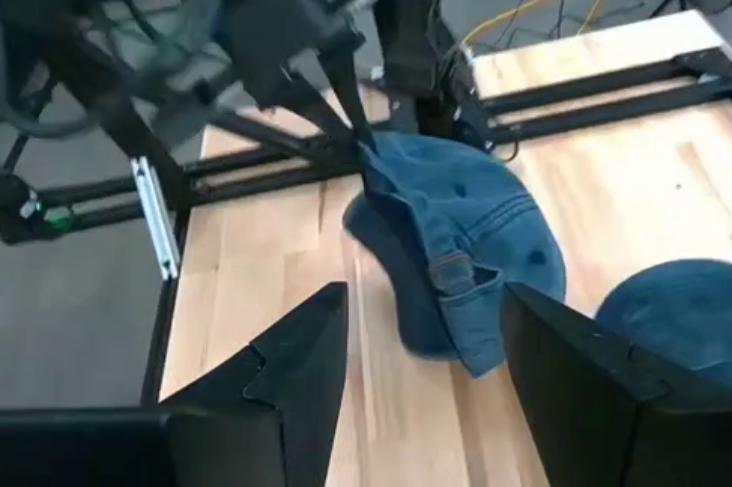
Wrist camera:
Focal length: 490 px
left/right shift for the hat at (444, 217) = 2.6 cm right.
distance from camera to the hat at (444, 217) = 30.5 cm.
